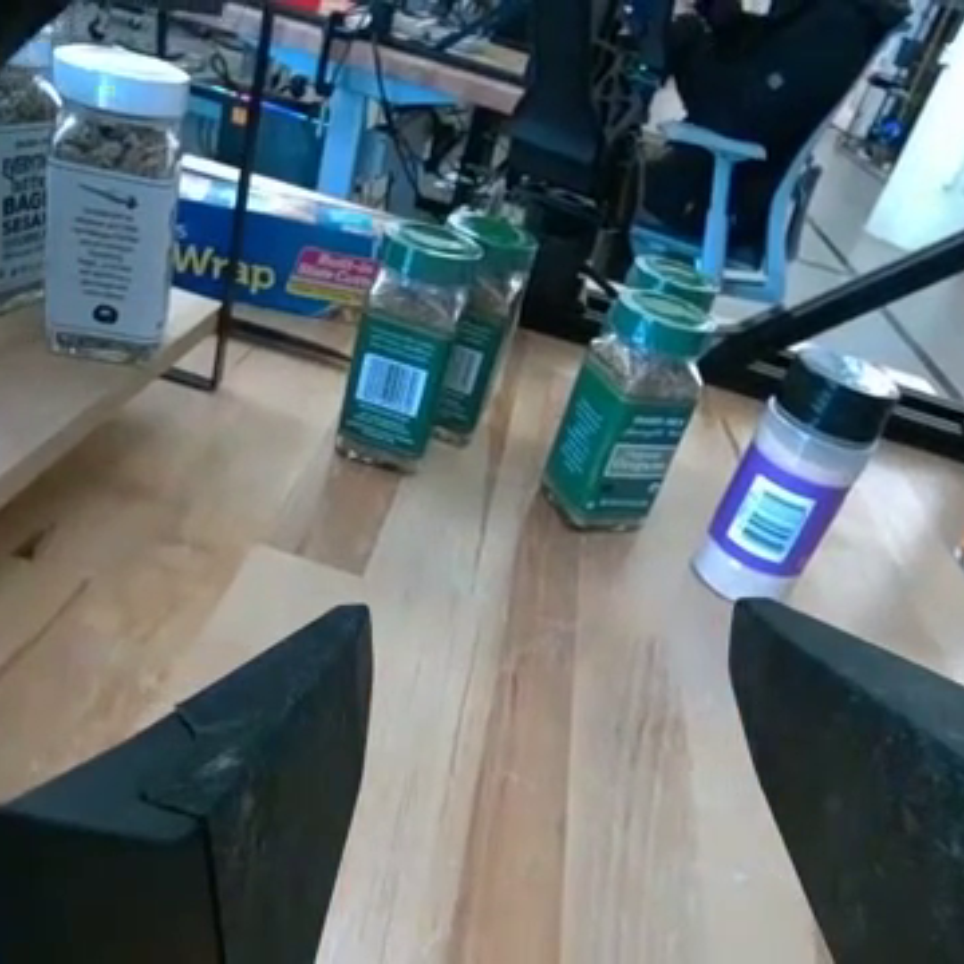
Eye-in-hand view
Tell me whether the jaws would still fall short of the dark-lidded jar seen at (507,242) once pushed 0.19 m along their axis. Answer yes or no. yes
